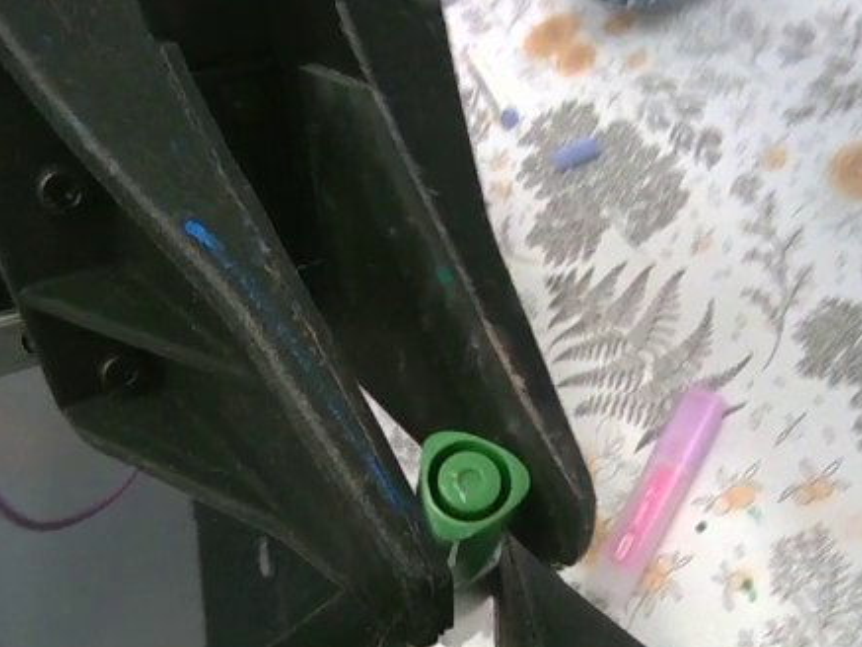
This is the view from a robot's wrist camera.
Hey, how wide's the pink-lilac pen (inches)? Digits only.
=> 0.9
Actual length of the pink-lilac pen, please. Report lengths in inches. Digits only.
=> 4.4
Work out which of the pink-lilac pen and the green cap at pixel (x=472, y=488) is closer to the camera.
=> green cap
